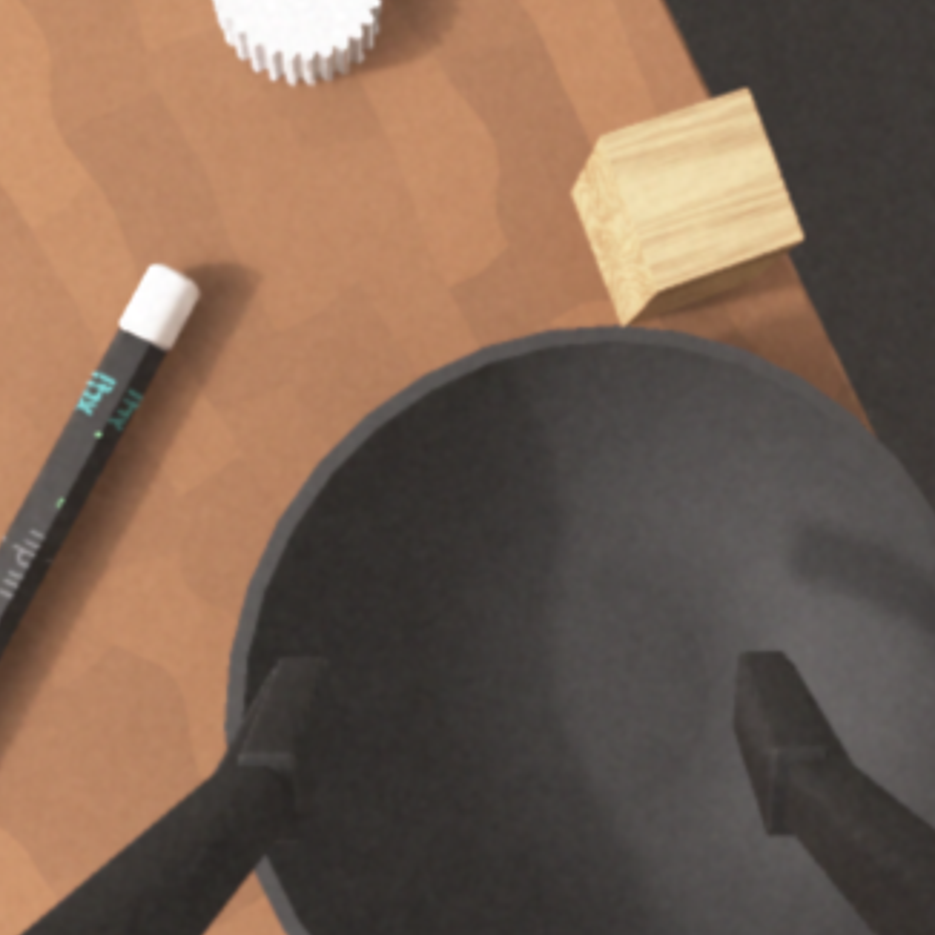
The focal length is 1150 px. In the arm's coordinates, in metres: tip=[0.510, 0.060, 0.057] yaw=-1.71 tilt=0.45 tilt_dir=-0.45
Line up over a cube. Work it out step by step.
Cube: at (684, 207)
Going straight down, the gripper lands at: (477, 660)
Gap right in the picture ≈ 0.039 m
Gap up in the picture ≈ 0.089 m
Picture right, in the arm's axes = (cos(yaw), sin(yaw)) = (cos(-1.71), sin(-1.71)) = (-0.139, -0.990)
Picture up, in the arm's axes = (-sin(yaw), cos(yaw)) = (0.990, -0.139)
Move = gap right * picture right + gap up * picture up = 0.039 * (-0.139, -0.990) + 0.089 * (0.990, -0.139) = (0.083, -0.051) m
Target = tip + move = (0.510, 0.060) + (0.083, -0.051) = (0.593, 0.009) m
Length of the move = sqrt(0.083^2 + (-0.051)^2) = 0.097 m
Lined up before the move (within 0.02 m)? 0.097 >= 0.02, so no
